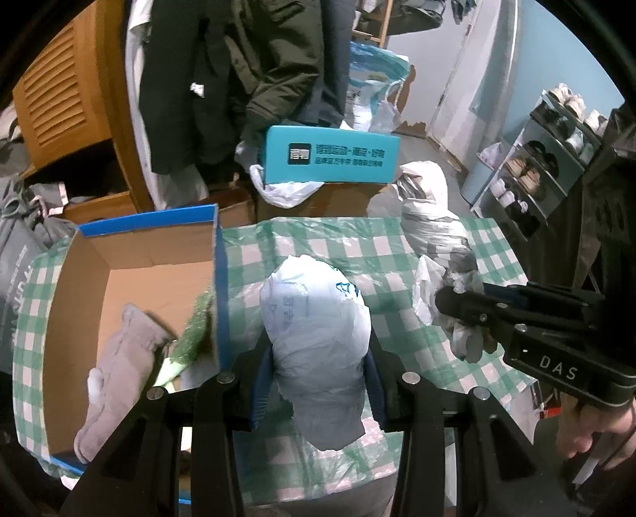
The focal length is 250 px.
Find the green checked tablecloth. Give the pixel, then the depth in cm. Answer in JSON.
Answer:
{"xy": [378, 247], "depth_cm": 41.2}

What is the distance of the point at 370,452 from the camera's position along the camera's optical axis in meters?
0.226

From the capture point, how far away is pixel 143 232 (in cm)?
26.1

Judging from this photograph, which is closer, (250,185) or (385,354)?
(385,354)

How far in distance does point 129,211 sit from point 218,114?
0.482m

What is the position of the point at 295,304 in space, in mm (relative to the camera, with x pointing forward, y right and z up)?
(95, -8, -14)

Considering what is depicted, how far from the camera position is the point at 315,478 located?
0.652ft

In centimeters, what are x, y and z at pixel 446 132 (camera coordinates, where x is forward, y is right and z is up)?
(146.8, 100.4, 104.4)

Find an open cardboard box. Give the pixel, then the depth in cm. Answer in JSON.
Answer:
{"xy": [131, 278], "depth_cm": 30.3}

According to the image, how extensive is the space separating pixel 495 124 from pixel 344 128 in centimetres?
123.0

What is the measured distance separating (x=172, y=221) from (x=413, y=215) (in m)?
0.269

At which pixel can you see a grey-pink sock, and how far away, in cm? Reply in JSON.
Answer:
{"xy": [119, 358], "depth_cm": 17.6}

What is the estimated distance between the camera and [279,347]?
9.3 cm

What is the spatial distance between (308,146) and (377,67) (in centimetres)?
28.4

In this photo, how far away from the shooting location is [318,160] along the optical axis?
1.722 ft

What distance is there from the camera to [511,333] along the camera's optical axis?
0.084m

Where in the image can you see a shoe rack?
[548, 158]

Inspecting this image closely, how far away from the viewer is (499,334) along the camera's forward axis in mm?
95

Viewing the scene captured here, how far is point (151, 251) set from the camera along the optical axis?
29.4 centimetres

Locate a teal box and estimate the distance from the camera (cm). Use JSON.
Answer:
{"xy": [329, 155], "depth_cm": 52.4}

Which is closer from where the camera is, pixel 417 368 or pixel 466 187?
pixel 417 368

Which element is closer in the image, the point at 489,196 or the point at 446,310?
the point at 446,310
